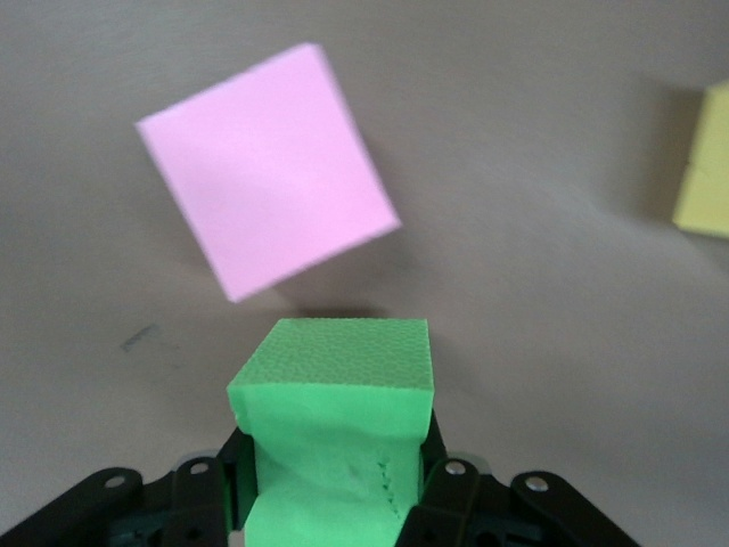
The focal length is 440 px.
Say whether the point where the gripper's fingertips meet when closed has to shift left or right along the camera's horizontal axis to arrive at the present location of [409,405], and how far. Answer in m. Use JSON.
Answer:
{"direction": "right", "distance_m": 0.022}

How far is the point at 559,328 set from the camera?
21.0cm

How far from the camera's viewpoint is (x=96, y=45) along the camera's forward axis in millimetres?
182

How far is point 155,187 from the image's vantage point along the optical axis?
19.1 centimetres

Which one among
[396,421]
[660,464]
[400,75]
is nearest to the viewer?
[396,421]

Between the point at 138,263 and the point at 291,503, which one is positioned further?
the point at 138,263

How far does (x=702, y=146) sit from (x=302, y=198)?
0.611ft

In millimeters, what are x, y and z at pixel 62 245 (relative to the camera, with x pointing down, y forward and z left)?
(-14, 193, 135)

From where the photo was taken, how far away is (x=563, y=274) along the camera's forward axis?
0.677ft

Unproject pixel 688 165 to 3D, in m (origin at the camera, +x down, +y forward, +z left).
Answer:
(-0.052, 0.202, -0.148)

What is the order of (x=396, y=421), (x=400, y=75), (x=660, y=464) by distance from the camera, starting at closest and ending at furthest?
(x=396, y=421) → (x=400, y=75) → (x=660, y=464)

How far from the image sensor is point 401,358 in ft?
0.46

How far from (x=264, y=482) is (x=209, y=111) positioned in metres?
0.11

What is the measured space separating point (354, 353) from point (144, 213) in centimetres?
11.9

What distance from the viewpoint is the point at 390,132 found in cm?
19.3

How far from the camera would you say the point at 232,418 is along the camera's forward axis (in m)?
0.21

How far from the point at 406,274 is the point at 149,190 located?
4.67 inches

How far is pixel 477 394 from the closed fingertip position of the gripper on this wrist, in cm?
8.0

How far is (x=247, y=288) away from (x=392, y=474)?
72 mm

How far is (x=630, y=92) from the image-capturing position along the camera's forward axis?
0.642 ft

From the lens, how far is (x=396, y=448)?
4.99 inches

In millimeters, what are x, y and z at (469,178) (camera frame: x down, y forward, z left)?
(-45, 197, -46)

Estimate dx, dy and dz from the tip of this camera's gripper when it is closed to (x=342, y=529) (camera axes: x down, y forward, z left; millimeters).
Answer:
(14, -31, -2)

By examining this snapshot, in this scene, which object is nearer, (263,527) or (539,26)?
(263,527)

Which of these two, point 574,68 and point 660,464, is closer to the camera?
point 574,68

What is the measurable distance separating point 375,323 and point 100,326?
127 millimetres

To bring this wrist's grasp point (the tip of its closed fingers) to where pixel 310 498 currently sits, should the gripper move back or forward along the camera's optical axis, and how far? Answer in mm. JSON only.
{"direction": "back", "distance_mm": 32}
